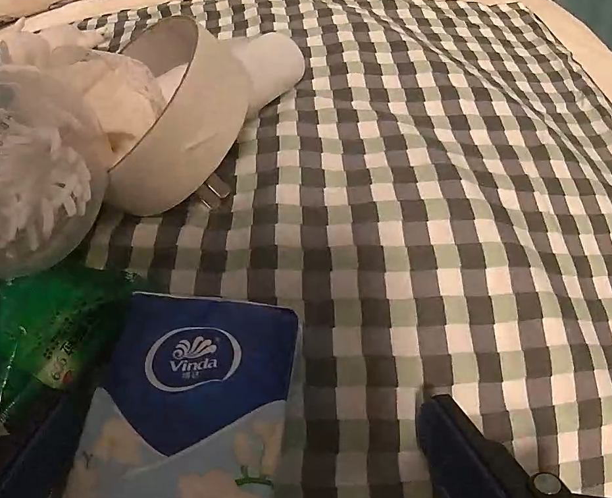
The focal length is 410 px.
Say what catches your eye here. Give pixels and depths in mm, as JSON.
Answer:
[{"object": "green packet", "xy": [42, 336], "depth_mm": 96}, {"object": "checked cloth", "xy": [483, 230], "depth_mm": 148}, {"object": "white bottle", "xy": [272, 62], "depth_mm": 186}, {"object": "blue tissue pack", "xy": [187, 428], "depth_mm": 89}, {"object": "white tape roll", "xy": [180, 125], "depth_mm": 124}]

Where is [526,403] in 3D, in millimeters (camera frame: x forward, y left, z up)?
(112, -74, -48)

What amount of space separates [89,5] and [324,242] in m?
0.350

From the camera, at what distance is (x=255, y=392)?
9.7 centimetres

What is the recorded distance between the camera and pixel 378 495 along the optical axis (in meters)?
0.097

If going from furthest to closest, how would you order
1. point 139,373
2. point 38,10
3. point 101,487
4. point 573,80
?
point 38,10, point 573,80, point 139,373, point 101,487

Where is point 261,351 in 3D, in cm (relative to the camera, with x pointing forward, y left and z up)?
(10.5, 1.1, -2.7)

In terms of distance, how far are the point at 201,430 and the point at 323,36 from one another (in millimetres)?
223

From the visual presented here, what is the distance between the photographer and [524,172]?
0.168 m

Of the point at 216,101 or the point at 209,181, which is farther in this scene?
the point at 209,181

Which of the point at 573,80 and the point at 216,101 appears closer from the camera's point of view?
the point at 216,101

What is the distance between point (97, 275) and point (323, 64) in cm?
16.4

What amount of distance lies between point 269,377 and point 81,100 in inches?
4.18

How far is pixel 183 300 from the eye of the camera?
11.5 centimetres

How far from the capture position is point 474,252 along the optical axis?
0.469ft

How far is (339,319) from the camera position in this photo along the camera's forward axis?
130 mm

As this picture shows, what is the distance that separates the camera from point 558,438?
0.105 m

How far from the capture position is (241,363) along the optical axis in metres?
0.102
